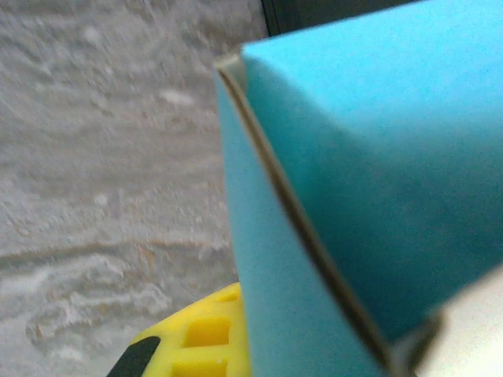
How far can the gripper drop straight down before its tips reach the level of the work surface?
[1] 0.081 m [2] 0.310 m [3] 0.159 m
3

